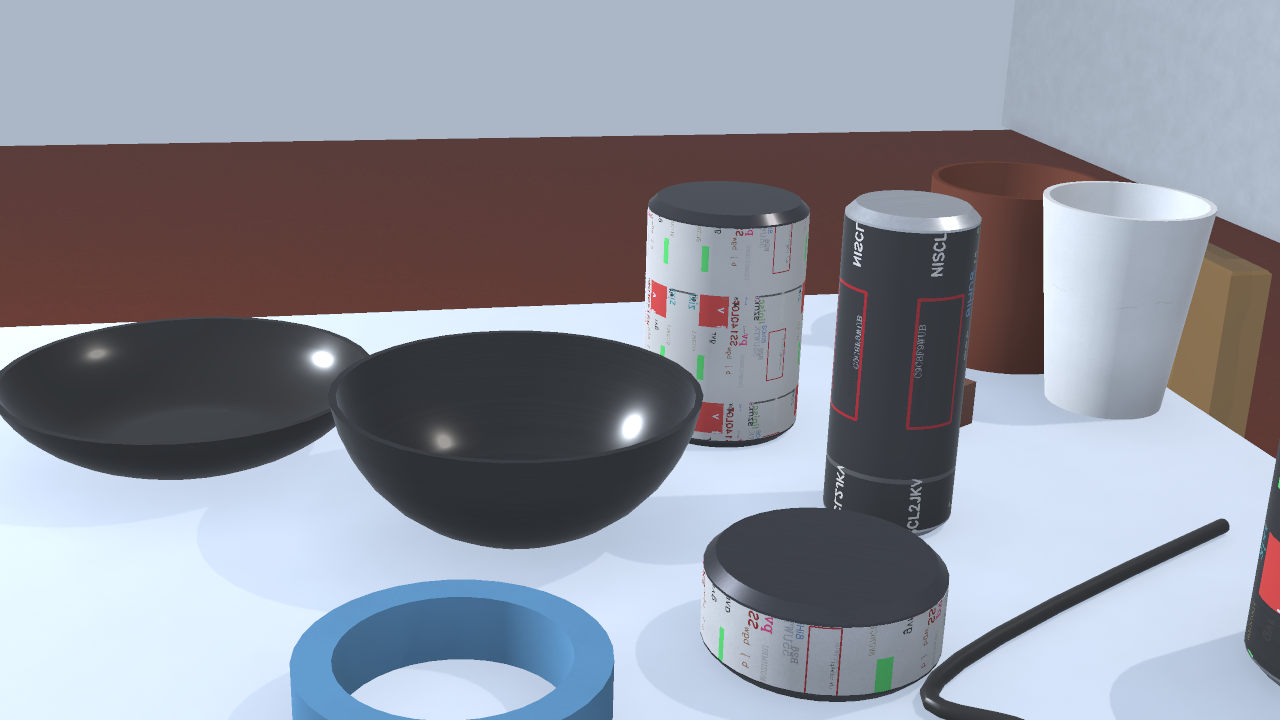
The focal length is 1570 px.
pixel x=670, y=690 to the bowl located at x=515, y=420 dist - 201 millimeters
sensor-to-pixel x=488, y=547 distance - 619 millimeters
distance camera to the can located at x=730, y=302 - 695 millimeters
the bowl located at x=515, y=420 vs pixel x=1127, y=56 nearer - the bowl located at x=515, y=420
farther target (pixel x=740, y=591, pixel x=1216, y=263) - pixel x=1216, y=263
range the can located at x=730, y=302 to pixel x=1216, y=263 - 1376 millimeters
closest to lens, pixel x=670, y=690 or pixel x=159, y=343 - pixel x=670, y=690
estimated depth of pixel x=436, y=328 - 873 millimeters
